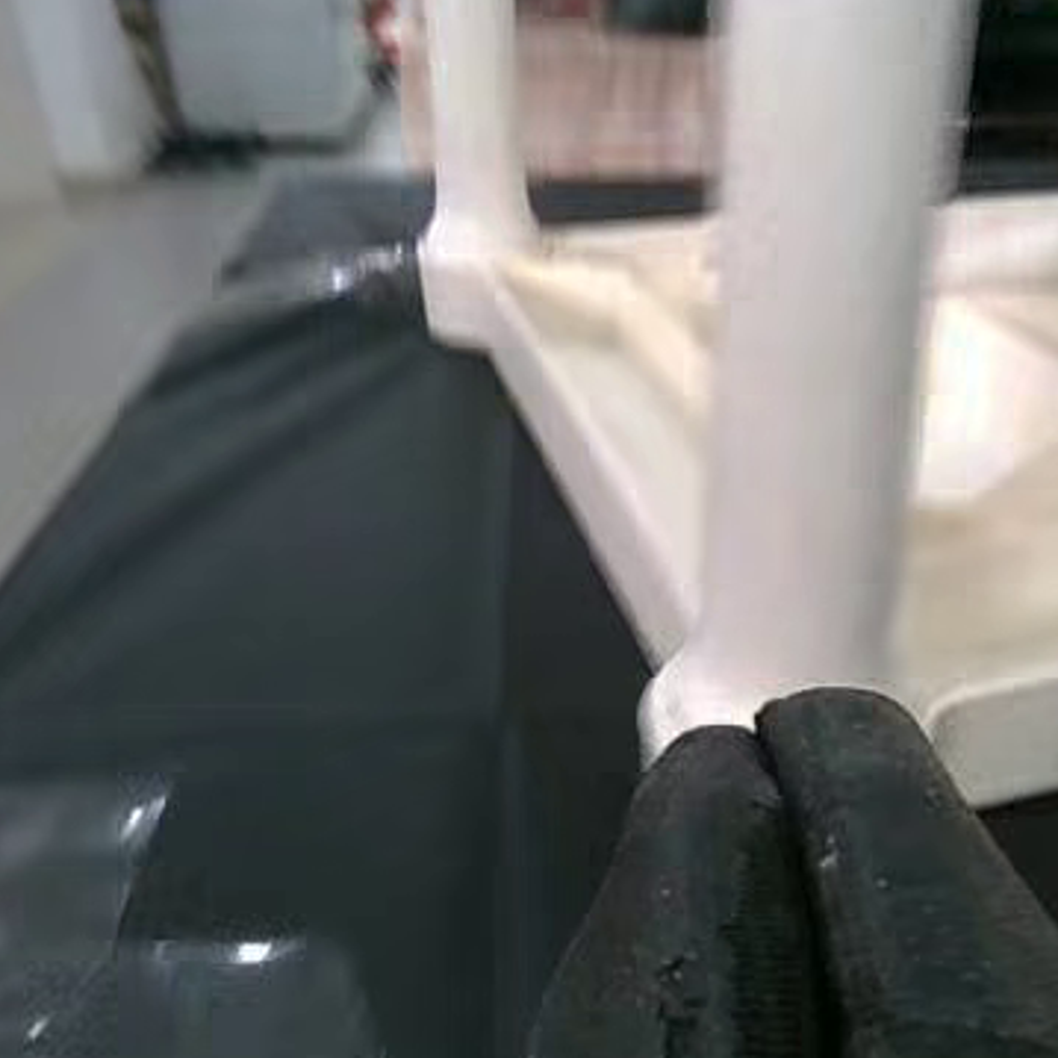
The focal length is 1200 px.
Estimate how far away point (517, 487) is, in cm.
38.2
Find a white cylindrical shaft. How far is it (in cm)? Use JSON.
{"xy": [844, 13], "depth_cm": 16.5}
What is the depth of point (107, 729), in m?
0.279
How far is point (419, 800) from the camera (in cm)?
25.8
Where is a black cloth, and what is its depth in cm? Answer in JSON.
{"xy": [313, 599], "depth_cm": 32.6}
